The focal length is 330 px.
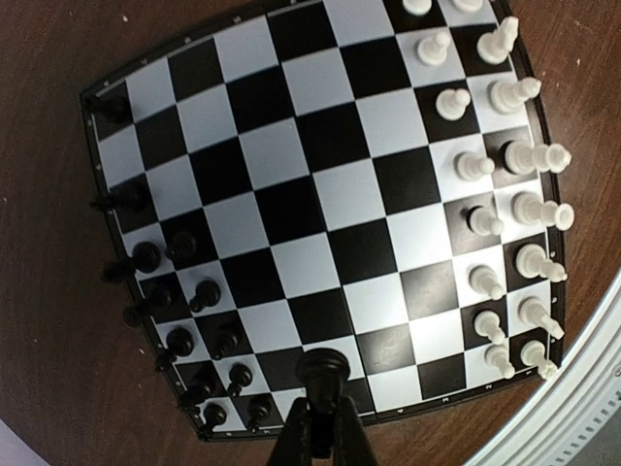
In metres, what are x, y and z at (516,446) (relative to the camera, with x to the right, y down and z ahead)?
(0.176, 0.181, 0.217)

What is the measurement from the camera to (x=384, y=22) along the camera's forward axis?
14.7cm

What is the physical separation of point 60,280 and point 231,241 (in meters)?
0.177

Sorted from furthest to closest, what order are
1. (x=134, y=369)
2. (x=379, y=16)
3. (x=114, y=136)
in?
(x=134, y=369), (x=114, y=136), (x=379, y=16)

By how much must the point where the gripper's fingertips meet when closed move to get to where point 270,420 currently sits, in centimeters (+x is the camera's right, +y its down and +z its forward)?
(-3.6, 7.3, 11.4)

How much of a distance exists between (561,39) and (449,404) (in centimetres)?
26.3

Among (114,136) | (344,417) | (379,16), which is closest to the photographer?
(344,417)

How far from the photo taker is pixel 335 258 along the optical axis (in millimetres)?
176

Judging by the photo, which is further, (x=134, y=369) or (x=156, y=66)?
(x=134, y=369)

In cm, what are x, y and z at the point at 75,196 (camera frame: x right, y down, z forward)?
(-18.5, -3.5, 20.0)

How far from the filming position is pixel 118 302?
0.704 feet

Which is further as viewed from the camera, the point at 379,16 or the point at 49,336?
the point at 49,336

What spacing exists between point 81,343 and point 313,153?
257mm

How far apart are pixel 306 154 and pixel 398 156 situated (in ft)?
0.157

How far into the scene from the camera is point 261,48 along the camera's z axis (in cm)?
15.5

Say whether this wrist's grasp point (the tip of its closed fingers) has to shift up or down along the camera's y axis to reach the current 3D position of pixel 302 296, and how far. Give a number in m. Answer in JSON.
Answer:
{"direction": "up", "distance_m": 0.023}

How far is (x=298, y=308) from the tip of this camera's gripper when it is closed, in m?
0.094

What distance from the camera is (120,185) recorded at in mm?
177

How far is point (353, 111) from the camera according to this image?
0.159 metres

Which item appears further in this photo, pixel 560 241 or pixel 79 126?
pixel 79 126

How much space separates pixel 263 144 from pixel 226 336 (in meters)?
0.113

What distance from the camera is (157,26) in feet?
0.555

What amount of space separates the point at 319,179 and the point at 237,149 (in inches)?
1.87

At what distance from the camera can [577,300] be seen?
18.7cm

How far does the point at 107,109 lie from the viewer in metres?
0.156

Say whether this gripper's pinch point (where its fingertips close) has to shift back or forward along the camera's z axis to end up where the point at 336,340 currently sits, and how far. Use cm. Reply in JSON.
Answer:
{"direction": "forward", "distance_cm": 9.4}

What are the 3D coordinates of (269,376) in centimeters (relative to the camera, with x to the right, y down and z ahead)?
(-3.2, 8.6, 19.7)
